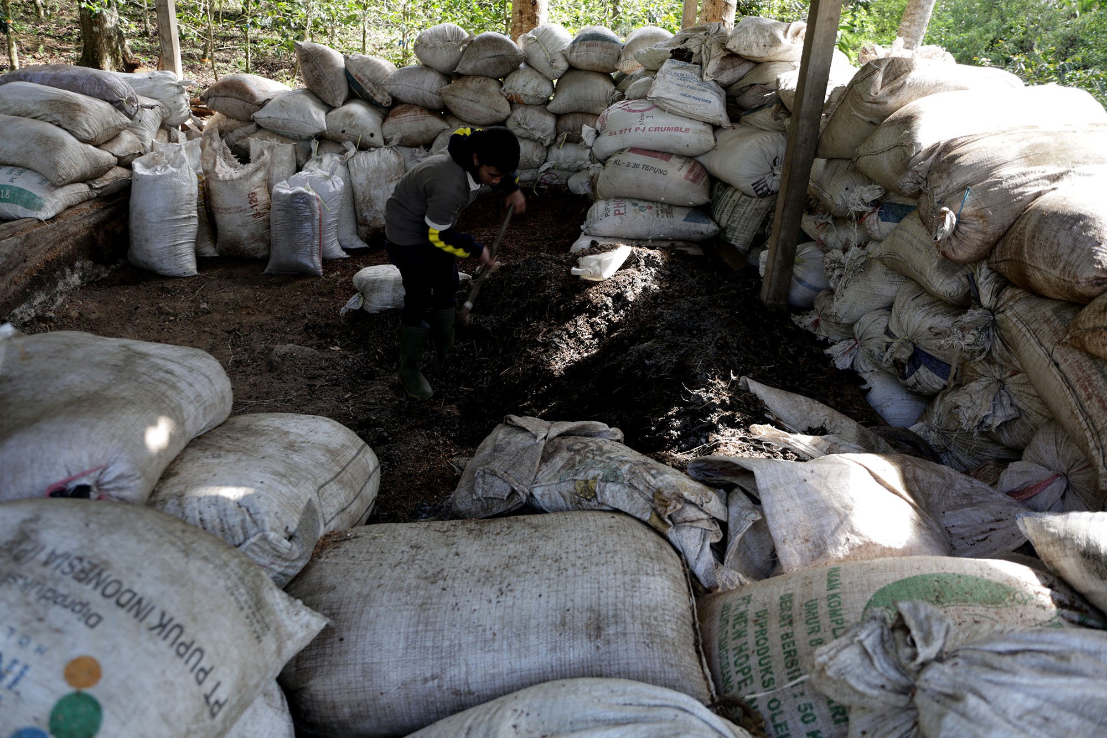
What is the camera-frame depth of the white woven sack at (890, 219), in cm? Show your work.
Edge pixels: (872, 239), (914, 198)
Physical size across the view ≈ 27.7 cm
Apparent size = √((914 - 872)² + (239 - 198)²) = 59 px
Focal length ≈ 700 px
Depth = focal length × physical size / apparent size = 700 × 27.7 / 59 = 328.6 cm
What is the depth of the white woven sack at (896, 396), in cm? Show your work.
Edge pixels: (862, 375), (922, 412)
Physical size across the view ≈ 32.3 cm
Apparent size = √((922 - 862)² + (412 - 375)²) = 70 px
Depth = focal length × physical size / apparent size = 700 × 32.3 / 70 = 323.0 cm
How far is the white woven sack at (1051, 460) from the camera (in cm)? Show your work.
Edge pixels: (1030, 440), (1106, 505)
Physical size across the view ≈ 31.6 cm
Apparent size = √((1106 - 1030)² + (505 - 440)²) = 100 px
Depth = focal length × physical size / apparent size = 700 × 31.6 / 100 = 221.2 cm
